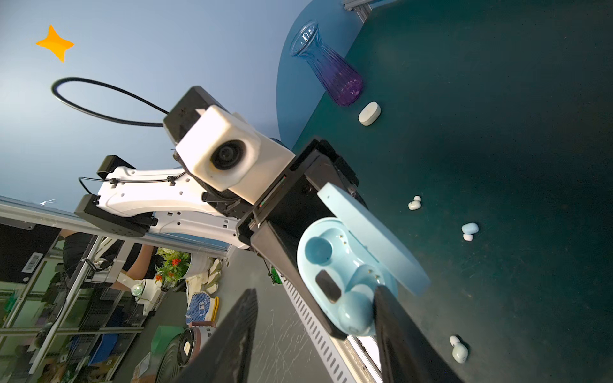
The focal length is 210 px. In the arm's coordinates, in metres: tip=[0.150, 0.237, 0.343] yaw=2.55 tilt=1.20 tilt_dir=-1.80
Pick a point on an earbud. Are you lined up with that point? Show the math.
Earbud: pixel (356, 314)
Spot straight below the gripper: (333, 305)
Offset right in the image ≈ 0.012 m
Offset up in the image ≈ -0.004 m
Image right, in the arm's axes = (cos(yaw), sin(yaw)) = (cos(2.55), sin(2.55)) = (-0.830, 0.558)
Image up, in the arm's axes = (-sin(yaw), cos(yaw)) = (-0.558, -0.830)
Move = offset right × image right + offset up × image up = 0.012 × (-0.830, 0.558) + (-0.004) × (-0.558, -0.830) = (-0.008, 0.010) m
New position = tip + move = (0.150, 0.237) + (-0.008, 0.010) = (0.142, 0.247) m
Length of the move = √((-0.008)² + 0.010²) = 0.013 m
Lined up (within 0.02 m)? 0.013 < 0.02, so yes
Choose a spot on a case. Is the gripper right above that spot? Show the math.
Case: pixel (318, 251)
Spot straight below the gripper: (333, 305)
Offset right in the image ≈ -0.005 m
Offset up in the image ≈ 0.024 m
Image right, in the arm's axes = (cos(yaw), sin(yaw)) = (cos(2.55), sin(2.55)) = (-0.830, 0.558)
Image up, in the arm's axes = (-sin(yaw), cos(yaw)) = (-0.558, -0.830)
Move = offset right × image right + offset up × image up = -0.005 × (-0.830, 0.558) + 0.024 × (-0.558, -0.830) = (-0.009, -0.023) m
New position = tip + move = (0.150, 0.237) + (-0.009, -0.023) = (0.141, 0.214) m
Length of the move = √((-0.009)² + (-0.023)²) = 0.025 m
Lined up (within 0.02 m)? 0.025 ≥ 0.02, so no
